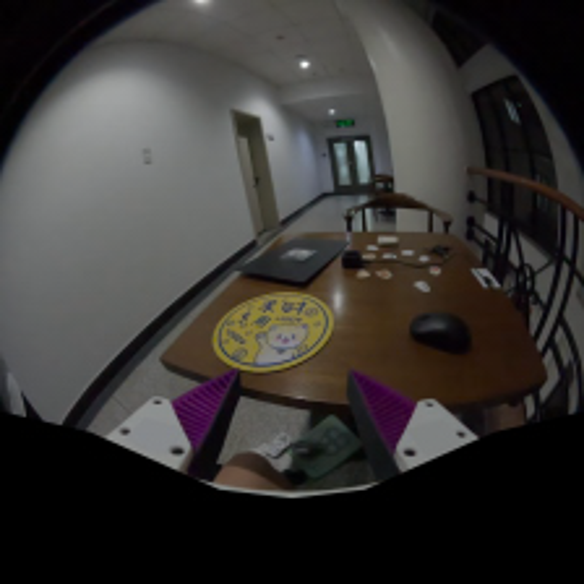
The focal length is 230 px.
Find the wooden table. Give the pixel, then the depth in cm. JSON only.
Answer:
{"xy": [353, 308], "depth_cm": 41.9}

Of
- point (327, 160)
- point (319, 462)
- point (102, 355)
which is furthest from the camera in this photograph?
point (327, 160)

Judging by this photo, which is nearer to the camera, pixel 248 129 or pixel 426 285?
pixel 426 285

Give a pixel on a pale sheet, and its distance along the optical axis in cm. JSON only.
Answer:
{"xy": [275, 444], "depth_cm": 88.3}

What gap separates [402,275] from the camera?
0.500m

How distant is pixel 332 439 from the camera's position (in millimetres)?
841

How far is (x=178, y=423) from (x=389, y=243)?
71.8cm

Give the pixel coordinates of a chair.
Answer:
(501,262)

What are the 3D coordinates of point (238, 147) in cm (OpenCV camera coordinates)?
(-72.1, -192.5, 255.2)

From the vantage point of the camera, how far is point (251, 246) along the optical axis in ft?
10.605

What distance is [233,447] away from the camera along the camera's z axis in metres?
0.890

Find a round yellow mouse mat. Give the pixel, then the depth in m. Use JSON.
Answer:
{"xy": [269, 332], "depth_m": 0.394}

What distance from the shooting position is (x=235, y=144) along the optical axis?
8.157 ft

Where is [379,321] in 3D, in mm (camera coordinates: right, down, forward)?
(150, 53, 372)

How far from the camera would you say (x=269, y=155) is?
11.164ft

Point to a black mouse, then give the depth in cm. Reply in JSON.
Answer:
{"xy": [439, 332], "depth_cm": 28.4}

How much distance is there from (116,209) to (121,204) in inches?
2.47

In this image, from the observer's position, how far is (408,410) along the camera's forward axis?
90 mm

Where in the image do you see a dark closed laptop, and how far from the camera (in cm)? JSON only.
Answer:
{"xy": [293, 262], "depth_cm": 63.3}

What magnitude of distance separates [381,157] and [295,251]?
21.365 feet

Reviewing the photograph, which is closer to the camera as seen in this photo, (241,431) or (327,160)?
(241,431)

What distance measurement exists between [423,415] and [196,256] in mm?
2414

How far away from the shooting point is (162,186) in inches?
64.06
